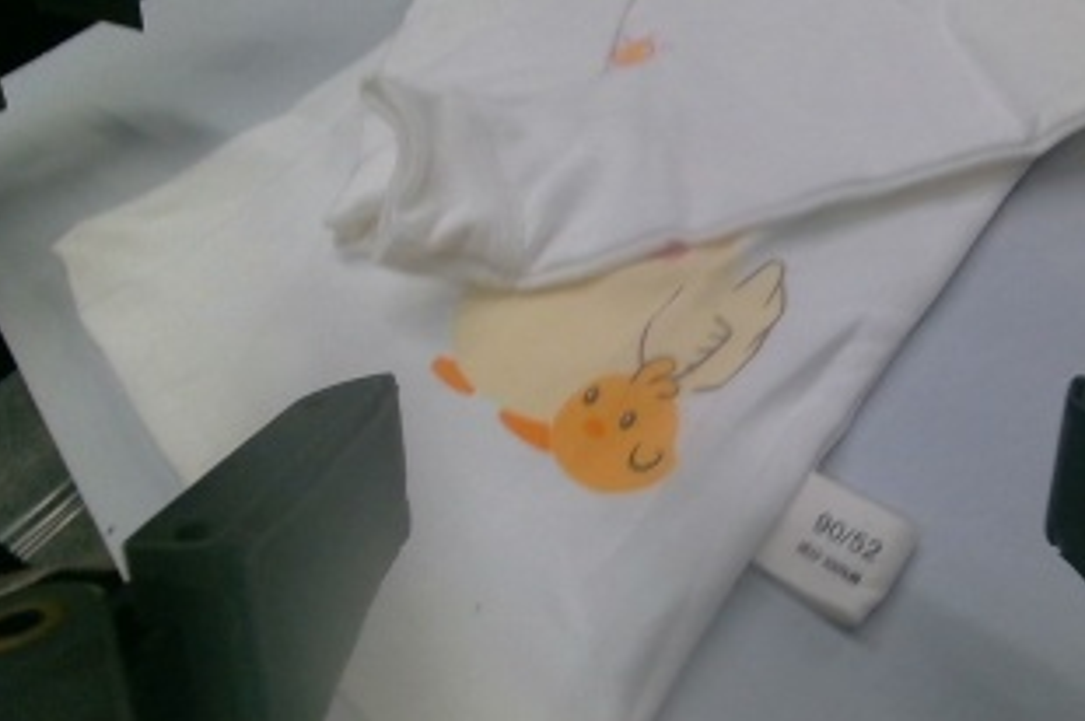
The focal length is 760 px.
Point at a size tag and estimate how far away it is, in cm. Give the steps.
Location: (834, 551)
Edges: (787, 515), (889, 583)
Apparent size = √((889 − 787)² + (583 − 515)²) = 123 px
Physical size ≈ 2.2 cm
Depth = focal length × physical size / apparent size = 760 × 2.2 / 123 = 13.6 cm
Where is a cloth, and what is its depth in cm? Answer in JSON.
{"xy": [628, 400], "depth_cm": 17.7}
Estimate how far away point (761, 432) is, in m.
0.162
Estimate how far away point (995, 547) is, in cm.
13.8
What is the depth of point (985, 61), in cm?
21.8
